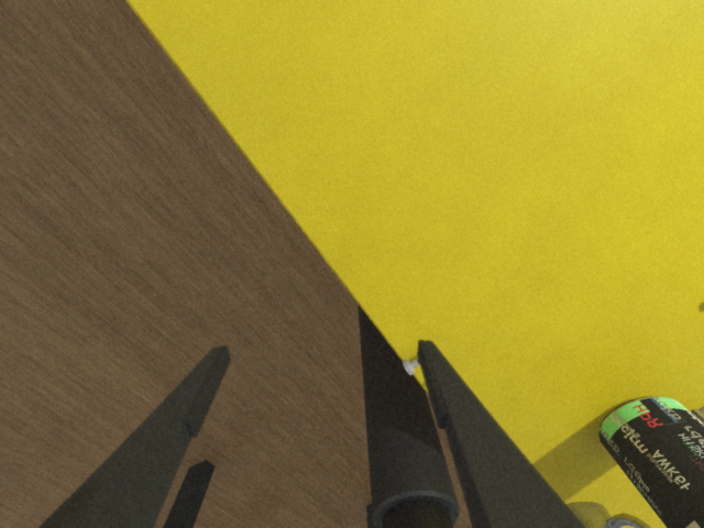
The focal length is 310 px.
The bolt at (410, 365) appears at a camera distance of 24.2 centimeters.
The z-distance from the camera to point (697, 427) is 24.3 centimeters.
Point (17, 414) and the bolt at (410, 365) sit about 201.9 centimeters from each other.
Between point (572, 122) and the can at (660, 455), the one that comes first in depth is point (572, 122).
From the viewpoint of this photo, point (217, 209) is 100.3 centimeters away.
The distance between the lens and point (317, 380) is 134.1 centimeters.
